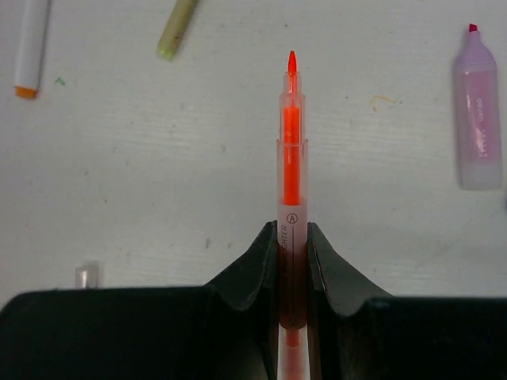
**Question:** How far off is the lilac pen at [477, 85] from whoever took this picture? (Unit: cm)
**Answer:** 22.1 cm

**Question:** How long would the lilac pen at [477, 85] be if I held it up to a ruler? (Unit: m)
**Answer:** 0.104 m

